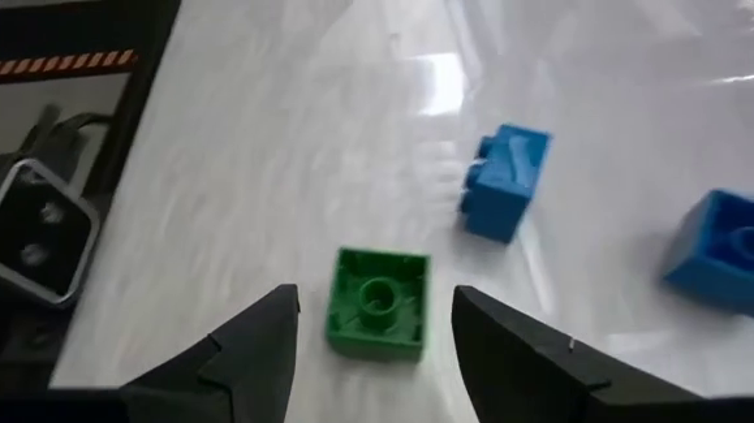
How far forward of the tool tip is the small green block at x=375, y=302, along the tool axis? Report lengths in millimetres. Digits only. 32
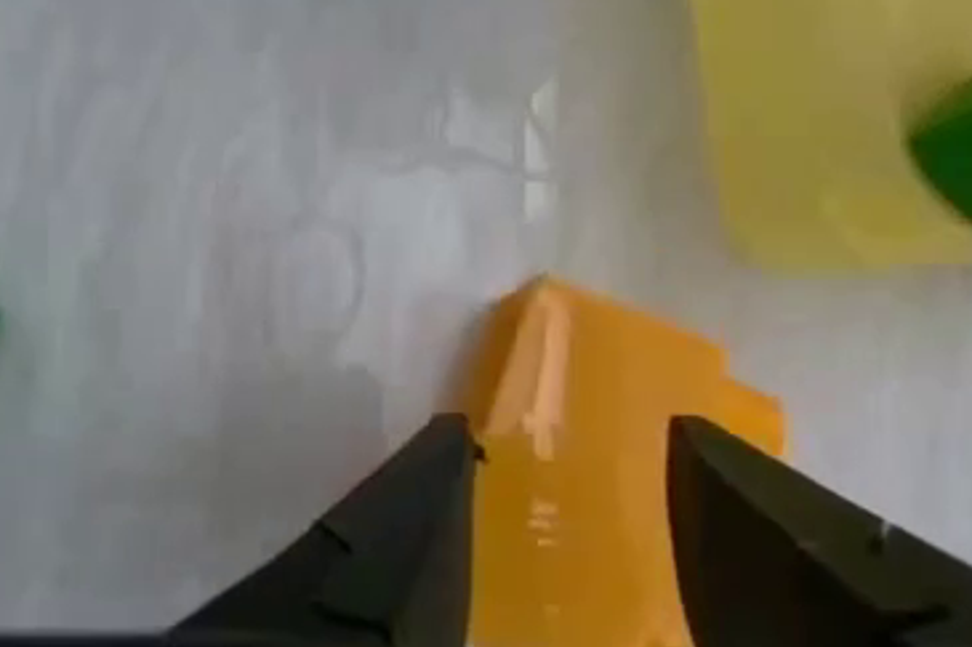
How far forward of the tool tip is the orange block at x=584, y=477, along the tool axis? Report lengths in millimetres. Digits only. 24
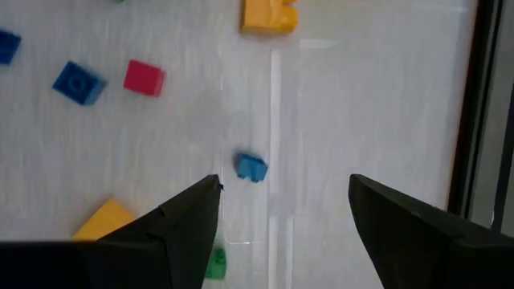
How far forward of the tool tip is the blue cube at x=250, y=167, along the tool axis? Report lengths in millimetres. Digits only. 164
